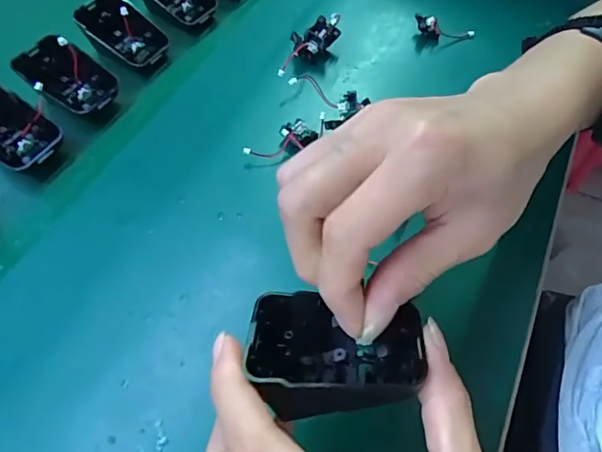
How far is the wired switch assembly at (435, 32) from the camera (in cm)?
42.1
